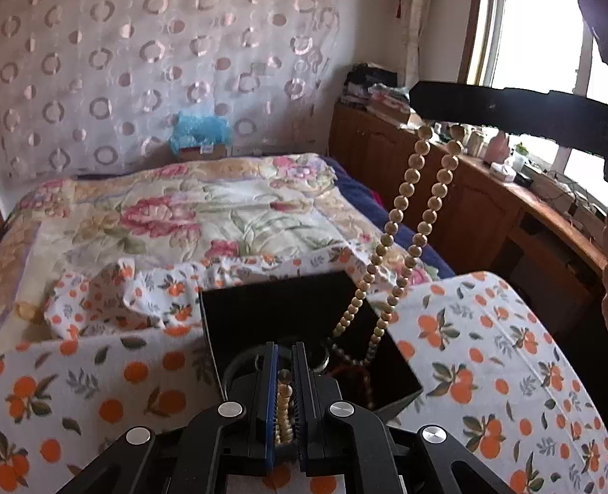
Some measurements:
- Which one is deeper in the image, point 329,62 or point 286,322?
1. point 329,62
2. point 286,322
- 1
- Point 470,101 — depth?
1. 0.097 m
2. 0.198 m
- 1
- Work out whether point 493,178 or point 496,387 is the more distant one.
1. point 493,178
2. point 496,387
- 1
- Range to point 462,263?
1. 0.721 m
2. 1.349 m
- 2
